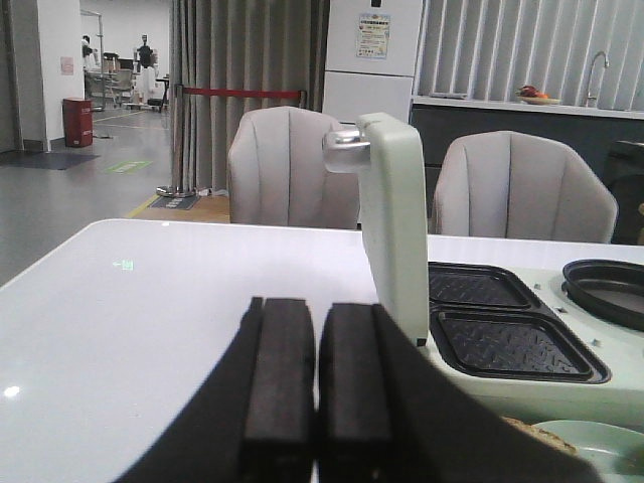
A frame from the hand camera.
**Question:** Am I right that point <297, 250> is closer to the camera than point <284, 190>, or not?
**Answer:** Yes.

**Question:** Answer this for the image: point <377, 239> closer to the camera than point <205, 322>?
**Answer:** Yes.

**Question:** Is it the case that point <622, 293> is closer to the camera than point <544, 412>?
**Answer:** No.

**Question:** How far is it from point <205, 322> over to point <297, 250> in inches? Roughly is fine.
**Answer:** They're about 11 in apart.

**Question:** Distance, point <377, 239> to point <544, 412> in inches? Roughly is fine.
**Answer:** Just about 7 in.

